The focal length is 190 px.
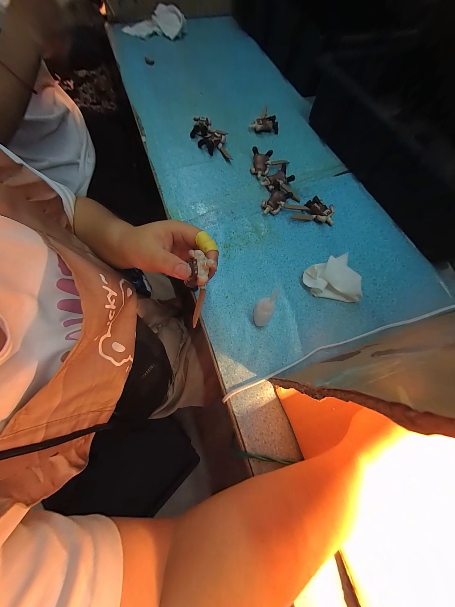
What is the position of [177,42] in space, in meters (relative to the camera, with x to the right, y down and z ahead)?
(-0.132, -0.694, 0.519)

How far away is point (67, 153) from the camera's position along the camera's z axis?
1.751 ft

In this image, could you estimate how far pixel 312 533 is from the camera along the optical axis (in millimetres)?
158

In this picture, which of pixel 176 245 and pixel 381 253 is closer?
pixel 176 245

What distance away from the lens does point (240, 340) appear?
0.945 feet

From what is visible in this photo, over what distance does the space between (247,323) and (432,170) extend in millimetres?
512

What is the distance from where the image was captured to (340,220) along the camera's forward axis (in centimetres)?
35.9

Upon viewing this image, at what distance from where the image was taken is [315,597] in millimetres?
223

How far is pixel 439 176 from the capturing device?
1.343ft

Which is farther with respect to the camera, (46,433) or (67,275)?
(67,275)

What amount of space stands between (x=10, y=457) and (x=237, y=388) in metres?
0.215

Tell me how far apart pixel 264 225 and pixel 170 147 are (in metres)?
0.277

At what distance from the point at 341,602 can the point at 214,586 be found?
200mm

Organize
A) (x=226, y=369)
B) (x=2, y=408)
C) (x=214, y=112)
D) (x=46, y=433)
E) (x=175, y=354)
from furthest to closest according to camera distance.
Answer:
1. (x=214, y=112)
2. (x=175, y=354)
3. (x=226, y=369)
4. (x=46, y=433)
5. (x=2, y=408)

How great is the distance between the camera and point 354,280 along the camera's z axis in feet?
0.952

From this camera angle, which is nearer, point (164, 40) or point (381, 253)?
point (381, 253)

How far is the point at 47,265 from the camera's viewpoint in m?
0.207

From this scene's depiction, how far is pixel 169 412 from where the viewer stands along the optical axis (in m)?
0.420

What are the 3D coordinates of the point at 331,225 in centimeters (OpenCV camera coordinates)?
(19.0, -14.3, 35.6)

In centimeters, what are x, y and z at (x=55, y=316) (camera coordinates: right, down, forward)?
(-18.6, 1.4, 21.1)

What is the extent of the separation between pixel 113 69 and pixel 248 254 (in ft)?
3.524

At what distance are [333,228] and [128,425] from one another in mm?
894

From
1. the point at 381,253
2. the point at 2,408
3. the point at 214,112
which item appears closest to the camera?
the point at 2,408
